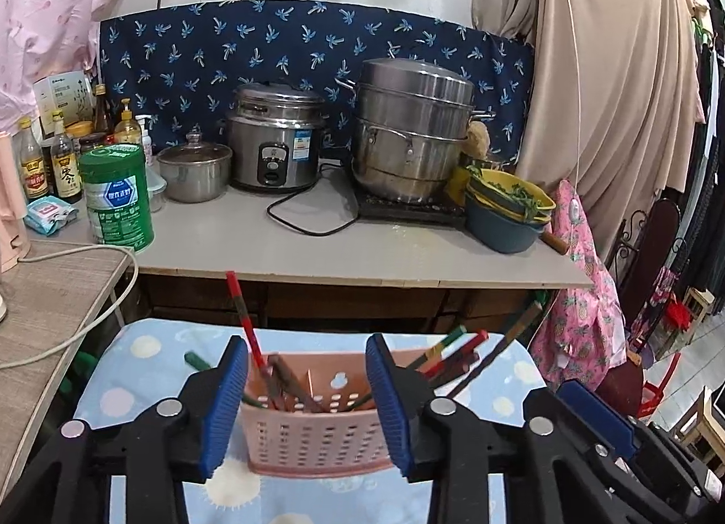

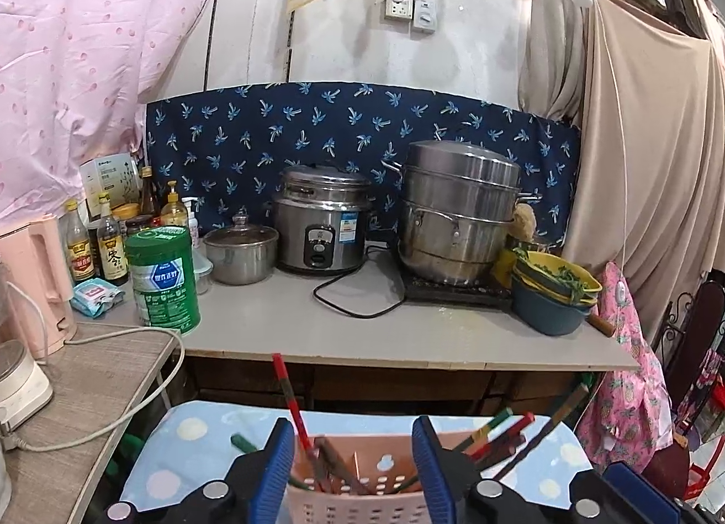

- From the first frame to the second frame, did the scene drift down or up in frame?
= down
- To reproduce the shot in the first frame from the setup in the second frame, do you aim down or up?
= down
